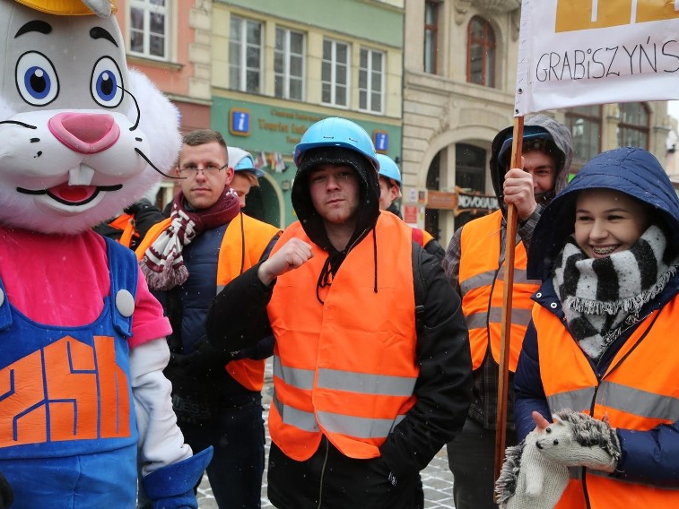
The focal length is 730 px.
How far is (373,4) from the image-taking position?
18717mm

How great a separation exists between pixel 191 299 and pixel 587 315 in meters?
1.93

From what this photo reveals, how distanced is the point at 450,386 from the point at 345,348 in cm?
39

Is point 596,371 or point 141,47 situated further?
point 141,47

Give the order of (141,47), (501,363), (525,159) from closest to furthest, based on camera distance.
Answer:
(501,363), (525,159), (141,47)

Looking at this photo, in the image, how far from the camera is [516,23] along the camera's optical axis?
22500mm

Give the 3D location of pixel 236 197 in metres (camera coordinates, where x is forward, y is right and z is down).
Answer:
(3.79, -0.53, -0.29)

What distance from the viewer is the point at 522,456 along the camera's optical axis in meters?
2.27

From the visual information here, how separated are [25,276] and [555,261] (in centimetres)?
174

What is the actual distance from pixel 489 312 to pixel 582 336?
81 centimetres

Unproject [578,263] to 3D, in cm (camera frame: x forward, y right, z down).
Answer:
(237, 77, 3)

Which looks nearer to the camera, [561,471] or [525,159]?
[561,471]

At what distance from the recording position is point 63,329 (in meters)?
2.05

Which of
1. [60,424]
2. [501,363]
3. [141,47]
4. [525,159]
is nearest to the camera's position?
[60,424]

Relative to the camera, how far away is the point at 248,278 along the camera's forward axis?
8.82 feet

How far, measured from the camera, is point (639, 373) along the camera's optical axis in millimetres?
2181

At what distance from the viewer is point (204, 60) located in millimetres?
15227

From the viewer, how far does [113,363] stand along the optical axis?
216 cm

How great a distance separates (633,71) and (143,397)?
6.77 ft

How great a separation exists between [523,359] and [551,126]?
1.20 m

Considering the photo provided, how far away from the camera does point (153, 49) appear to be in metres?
14.6

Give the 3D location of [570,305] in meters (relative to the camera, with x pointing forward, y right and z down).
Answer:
(2.38, 0.75, 0.16)

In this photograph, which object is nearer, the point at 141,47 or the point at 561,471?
the point at 561,471
